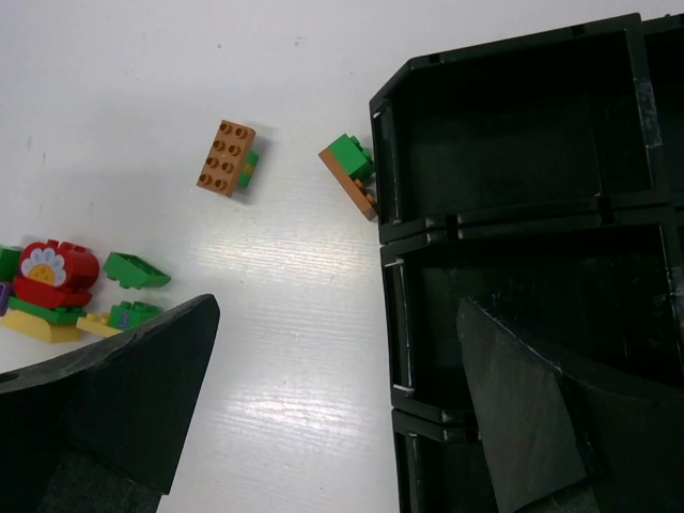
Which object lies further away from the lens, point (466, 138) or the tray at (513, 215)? Point (466, 138) sits farther back.
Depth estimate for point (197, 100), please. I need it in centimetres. Estimated at 41.1 cm.
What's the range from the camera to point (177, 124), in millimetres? The camera is 413 mm from point (177, 124).
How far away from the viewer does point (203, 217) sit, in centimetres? Depth: 39.4 cm.
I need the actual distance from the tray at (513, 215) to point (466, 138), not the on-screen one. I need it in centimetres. Just about 11.6 cm.
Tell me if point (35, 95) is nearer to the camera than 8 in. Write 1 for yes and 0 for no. 0
